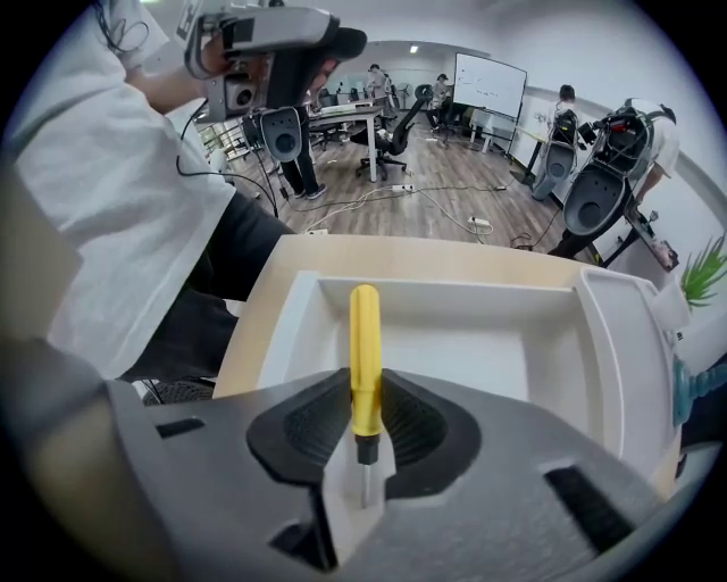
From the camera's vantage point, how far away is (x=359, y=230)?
1.380m

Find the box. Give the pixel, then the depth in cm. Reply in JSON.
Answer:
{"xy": [478, 348], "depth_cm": 13.3}

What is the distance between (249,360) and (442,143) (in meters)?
4.129

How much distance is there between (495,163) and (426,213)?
7.583 ft

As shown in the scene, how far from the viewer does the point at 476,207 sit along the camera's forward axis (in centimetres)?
144.2

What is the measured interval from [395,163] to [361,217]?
1082mm

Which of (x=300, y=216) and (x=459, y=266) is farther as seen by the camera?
(x=300, y=216)

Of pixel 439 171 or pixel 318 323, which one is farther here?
pixel 439 171

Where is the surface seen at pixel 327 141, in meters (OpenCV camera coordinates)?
(-0.798, -3.117, 3.028)

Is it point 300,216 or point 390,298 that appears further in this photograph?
point 300,216

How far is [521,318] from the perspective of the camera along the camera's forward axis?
0.124m

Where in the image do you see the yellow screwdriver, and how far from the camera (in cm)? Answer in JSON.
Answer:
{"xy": [365, 331], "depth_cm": 10.2}

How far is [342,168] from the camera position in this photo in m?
2.112

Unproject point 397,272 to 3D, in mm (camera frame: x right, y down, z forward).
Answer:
(38, -15, 198)

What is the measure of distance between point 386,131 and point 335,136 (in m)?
2.330

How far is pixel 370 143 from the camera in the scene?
1442 mm

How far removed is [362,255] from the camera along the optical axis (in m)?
0.216

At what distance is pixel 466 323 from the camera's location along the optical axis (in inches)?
5.57

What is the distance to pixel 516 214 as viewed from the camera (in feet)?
4.475
